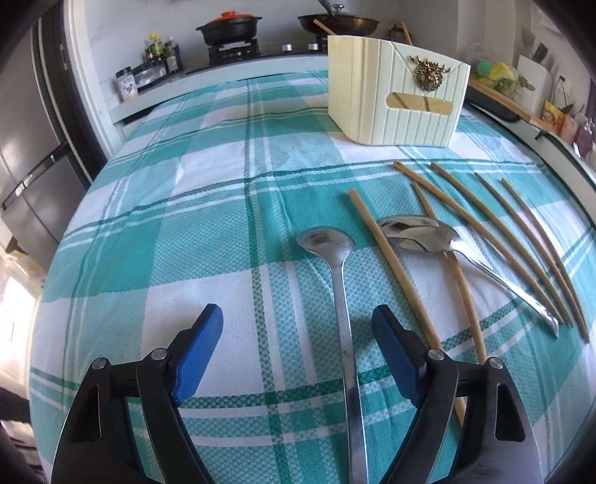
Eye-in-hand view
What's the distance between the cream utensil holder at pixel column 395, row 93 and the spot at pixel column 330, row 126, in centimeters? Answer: About 10.3 cm apart.
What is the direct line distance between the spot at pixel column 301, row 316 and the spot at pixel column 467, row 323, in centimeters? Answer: Close to 10.4 cm.
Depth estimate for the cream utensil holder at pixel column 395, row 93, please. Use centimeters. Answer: That's 18.2 cm.
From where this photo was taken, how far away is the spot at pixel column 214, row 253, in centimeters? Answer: 15.1 cm or so.
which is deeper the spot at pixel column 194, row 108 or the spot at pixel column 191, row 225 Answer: That would be the spot at pixel column 194, row 108.
